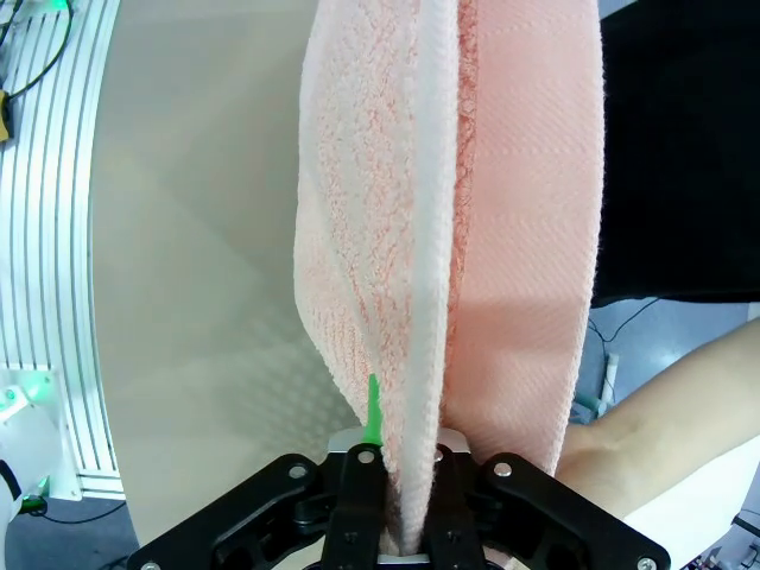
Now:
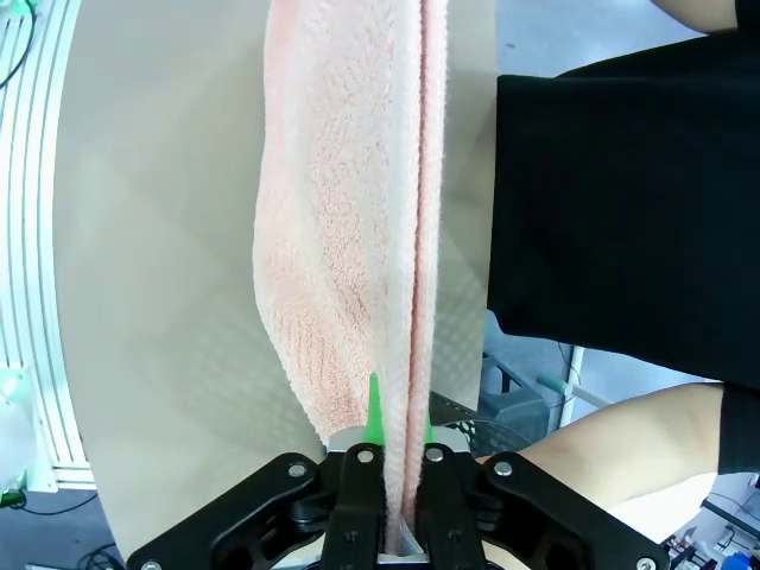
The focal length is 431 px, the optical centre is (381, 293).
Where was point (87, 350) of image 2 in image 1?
[122, 353]
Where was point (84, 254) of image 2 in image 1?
[123, 253]
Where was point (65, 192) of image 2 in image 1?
[104, 188]
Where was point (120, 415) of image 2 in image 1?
[154, 422]
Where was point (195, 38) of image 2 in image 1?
[242, 35]
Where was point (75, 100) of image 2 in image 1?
[116, 94]
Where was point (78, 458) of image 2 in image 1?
[106, 467]
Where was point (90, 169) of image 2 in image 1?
[132, 164]
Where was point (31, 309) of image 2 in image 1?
[62, 311]
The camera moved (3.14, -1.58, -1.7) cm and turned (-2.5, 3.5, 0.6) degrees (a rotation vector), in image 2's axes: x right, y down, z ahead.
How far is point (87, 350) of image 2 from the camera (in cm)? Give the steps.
Match in image 1: (122, 353)
Lens distortion: too large to triangulate
Estimated depth ≈ 44.8 cm
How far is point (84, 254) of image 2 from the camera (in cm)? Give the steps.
Match in image 1: (123, 253)
Lens distortion: too large to triangulate
Estimated depth ≈ 43.1 cm
